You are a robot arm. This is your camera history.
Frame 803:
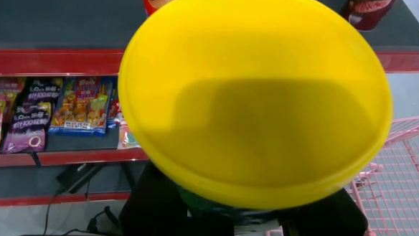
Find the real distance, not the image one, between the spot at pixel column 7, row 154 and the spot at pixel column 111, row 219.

21.3 inches

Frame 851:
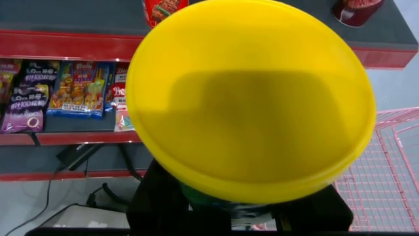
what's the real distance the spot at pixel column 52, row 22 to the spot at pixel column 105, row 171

33.6 inches

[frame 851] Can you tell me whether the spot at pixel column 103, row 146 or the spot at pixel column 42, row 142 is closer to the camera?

the spot at pixel column 42, row 142

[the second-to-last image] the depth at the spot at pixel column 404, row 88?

63.5 inches

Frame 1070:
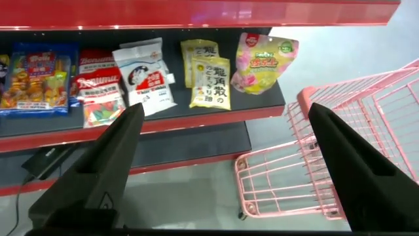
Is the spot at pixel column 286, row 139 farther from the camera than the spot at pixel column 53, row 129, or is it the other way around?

the spot at pixel column 286, row 139

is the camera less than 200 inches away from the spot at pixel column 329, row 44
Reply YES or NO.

YES

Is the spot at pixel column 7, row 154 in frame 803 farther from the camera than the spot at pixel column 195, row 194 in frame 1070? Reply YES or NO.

NO

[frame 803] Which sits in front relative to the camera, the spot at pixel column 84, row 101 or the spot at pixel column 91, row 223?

the spot at pixel column 84, row 101

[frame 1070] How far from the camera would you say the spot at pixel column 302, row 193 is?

43.9 inches

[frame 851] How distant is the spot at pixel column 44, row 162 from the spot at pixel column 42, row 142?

15.7 inches

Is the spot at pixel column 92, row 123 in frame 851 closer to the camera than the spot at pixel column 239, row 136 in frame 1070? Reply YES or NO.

YES

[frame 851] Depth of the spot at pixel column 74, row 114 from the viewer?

25.9 inches

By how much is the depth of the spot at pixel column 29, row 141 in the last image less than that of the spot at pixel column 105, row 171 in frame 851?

17.0 inches

